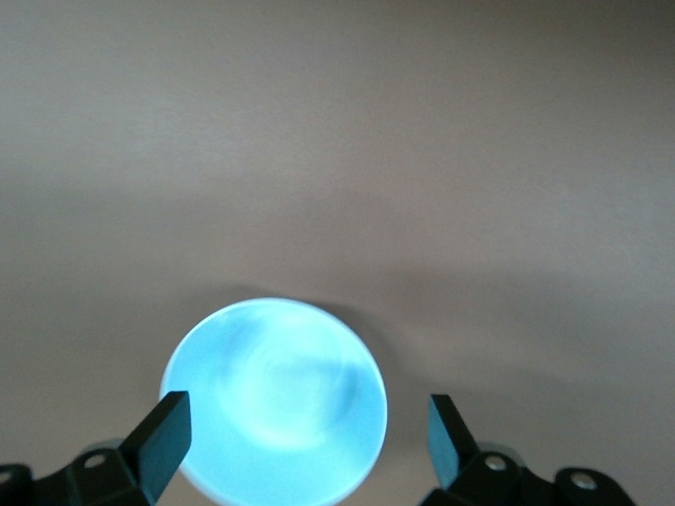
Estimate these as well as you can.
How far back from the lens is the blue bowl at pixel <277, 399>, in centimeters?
25.3 cm
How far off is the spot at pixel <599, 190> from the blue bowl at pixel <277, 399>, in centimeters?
22.9 cm
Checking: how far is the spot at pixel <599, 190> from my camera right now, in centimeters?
23.5 cm
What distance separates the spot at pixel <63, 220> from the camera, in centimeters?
25.8 cm
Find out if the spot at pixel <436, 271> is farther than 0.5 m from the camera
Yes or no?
no
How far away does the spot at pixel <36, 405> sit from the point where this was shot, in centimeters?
27.2 cm
